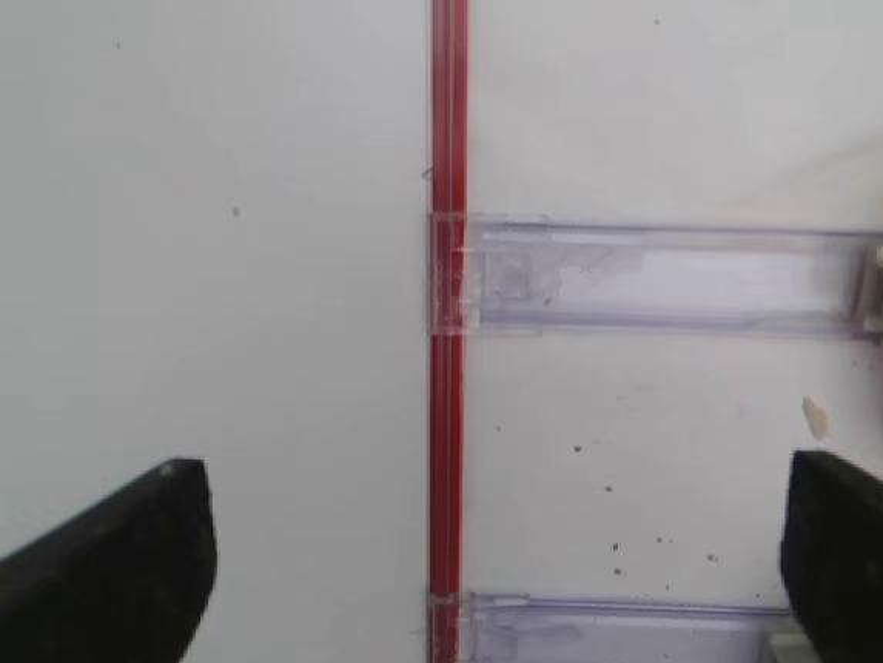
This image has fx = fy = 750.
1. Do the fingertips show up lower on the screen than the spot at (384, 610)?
no
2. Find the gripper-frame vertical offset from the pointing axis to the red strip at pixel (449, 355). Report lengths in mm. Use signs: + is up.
-26
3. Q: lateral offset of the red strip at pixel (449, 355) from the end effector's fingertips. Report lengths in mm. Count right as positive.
-15
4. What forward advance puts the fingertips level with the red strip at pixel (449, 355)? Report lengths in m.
0.125
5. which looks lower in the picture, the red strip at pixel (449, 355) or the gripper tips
the gripper tips
